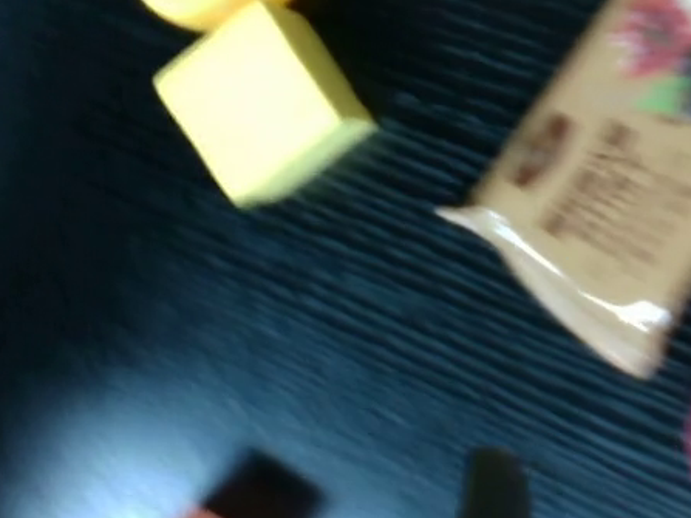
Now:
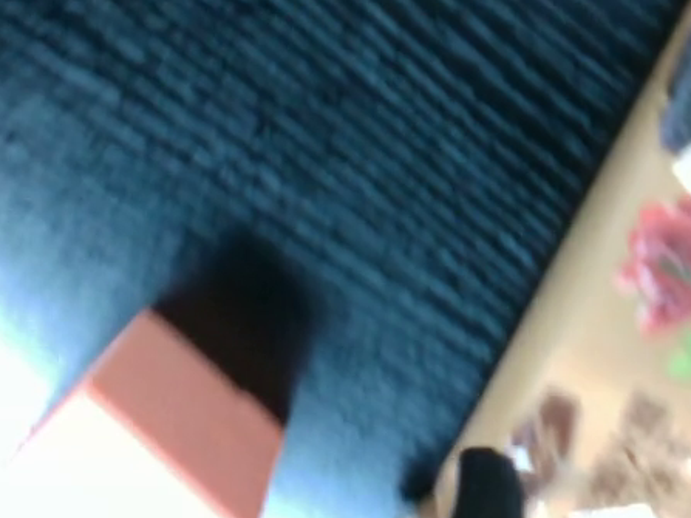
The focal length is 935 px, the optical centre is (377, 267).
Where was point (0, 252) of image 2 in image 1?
[111, 487]
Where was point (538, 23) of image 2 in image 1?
[357, 282]
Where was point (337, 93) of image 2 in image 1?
[262, 350]
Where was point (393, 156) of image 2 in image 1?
[302, 377]
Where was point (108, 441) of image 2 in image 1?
out of view
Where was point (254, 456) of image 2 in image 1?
out of view
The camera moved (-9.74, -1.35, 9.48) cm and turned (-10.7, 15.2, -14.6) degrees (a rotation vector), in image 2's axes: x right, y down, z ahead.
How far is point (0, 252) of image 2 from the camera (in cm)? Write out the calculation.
Match in image 1: (111, 487)
Lens distortion: small
Corrected for the turn = (111, 487) rotated by (10.7, -15.2, 14.6) degrees = (-207, 210)
Shift in x = -207 − 0 = -207 px
Pixels from centre = -207 − 377 = -584 px
Depth = (focal length × move right − pixels from centre × move ahead) / shift = (935 × (-9.74) − (-584) × 9.48) / (-207) = (-9106.9 − (-5536.32)) / (-207) = -3570.58 / (-207) = 17.2 cm
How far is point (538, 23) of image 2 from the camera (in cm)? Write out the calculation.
Match in image 1: (357, 282)
Lens distortion: small
Corrected for the turn = (357, 282) rotated by (10.7, -15.2, 14.6) degrees = (121, 65)
Shift in x = 121 − 538 = -417 px
Pixels from centre = 121 − 377 = -256 px
Depth = (focal length × move right − pixels from centre × move ahead) / shift = (935 × (-9.74) − (-256) × 9.48) / (-417) = (-9106.9 − (-2426.88)) / (-417) = -6680.02 / (-417) = 16.0 cm
